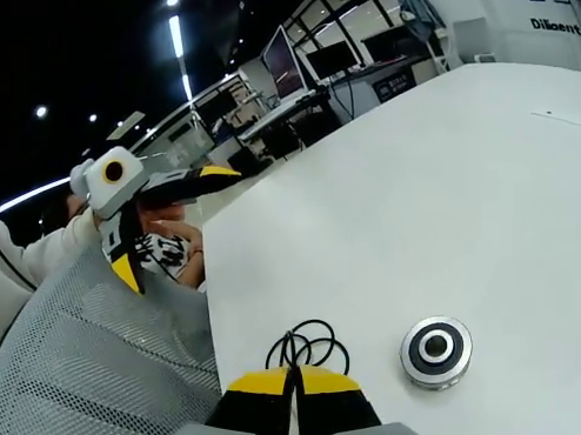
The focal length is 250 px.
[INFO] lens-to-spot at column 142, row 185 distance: 0.268m
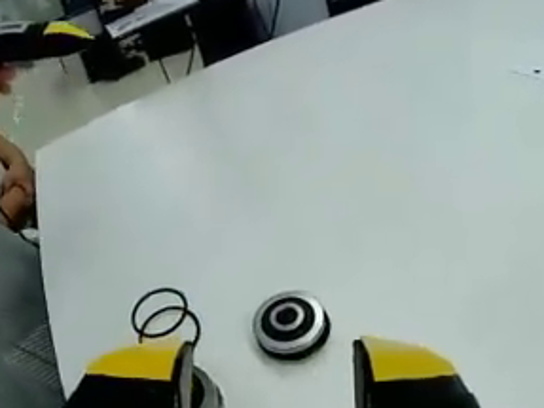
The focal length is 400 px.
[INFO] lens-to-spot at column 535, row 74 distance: 0.403m
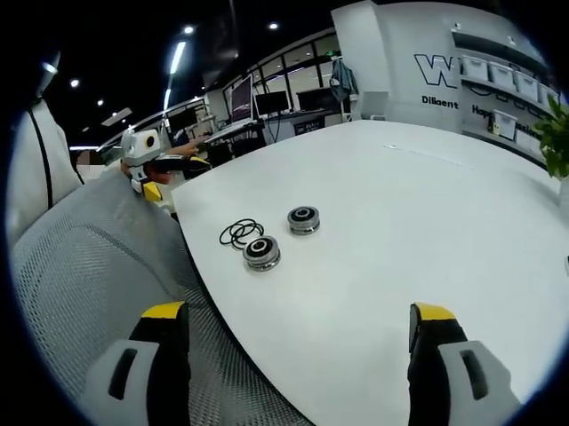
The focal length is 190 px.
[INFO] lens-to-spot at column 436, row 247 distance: 0.170m
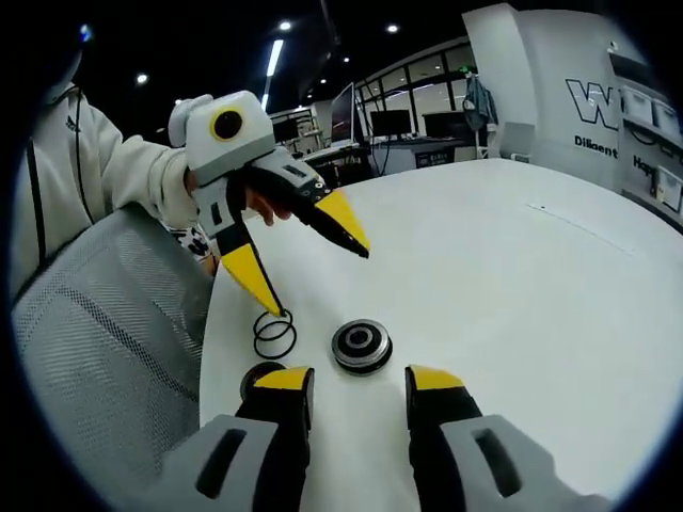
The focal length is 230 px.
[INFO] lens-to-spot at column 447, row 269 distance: 0.230m
